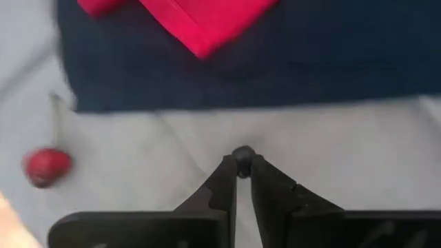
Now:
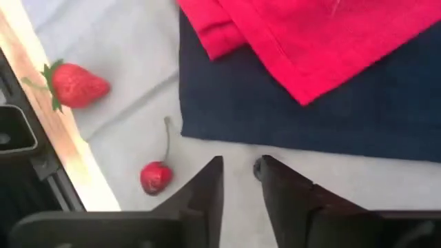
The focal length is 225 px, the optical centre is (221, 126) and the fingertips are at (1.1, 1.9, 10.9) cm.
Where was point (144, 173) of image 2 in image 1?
[30, 162]
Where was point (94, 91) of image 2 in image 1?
out of view
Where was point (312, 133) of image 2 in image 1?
[219, 90]
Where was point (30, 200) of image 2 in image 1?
out of view
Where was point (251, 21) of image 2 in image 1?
out of view
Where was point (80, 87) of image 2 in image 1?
out of view
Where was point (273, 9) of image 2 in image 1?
out of view
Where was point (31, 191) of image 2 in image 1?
out of view
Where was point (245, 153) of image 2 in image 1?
[151, 123]
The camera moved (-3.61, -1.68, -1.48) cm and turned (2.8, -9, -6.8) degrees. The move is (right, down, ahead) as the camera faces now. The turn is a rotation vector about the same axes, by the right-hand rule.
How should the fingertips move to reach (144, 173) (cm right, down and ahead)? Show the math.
Match in image 1: (30, 162)
Lens distortion: small
Corrected for the turn = (30, 162) rotated by (-2.8, 9, 6.8) degrees = (80, 150)
Parallax in x = 80 - 144 = -64 px
Pixels from centre = 80 - 221 = -141 px
Depth = (focal length × move right - pixels from centre × move ahead) / parallax = (225 × (-3.61) - (-141) × (-1.48)) / (-64) = (-812.25 - 208.68) / (-64) = -1020.93 / (-64) = 16.0 cm
Right of the camera = (x - centre x) × depth / focal length = (144 - 221) × 16.0 / 225 = -5.5 cm
Down from the camera = (y - centre y) × depth / focal length = (173 - 126) × 16.0 / 225 = 3.3 cm
Offset = (right, down, depth) - fingertips = (-5.5, 3.3, 16.0) - (1.1, 1.9, 10.9) = (-6.6, 1.4, 5.1) cm
Between the fingers? no
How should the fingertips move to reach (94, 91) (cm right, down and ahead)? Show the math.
Match in image 1: out of view, so can't triangulate
Estimated depth ≈ 16.5 cm
Right of the camera = (x - centre x) × depth / focal length = (94 - 221) × 16.5 / 225 = -9.3 cm
Down from the camera = (y - centre y) × depth / focal length = (91 - 126) × 16.5 / 225 = -2.6 cm
Offset = (right, down, depth) - fingertips = (-9.3, -2.6, 16.5) - (1.1, 1.9, 10.9) = (-10.4, -4.5, 5.6) cm
Between the fingers? no
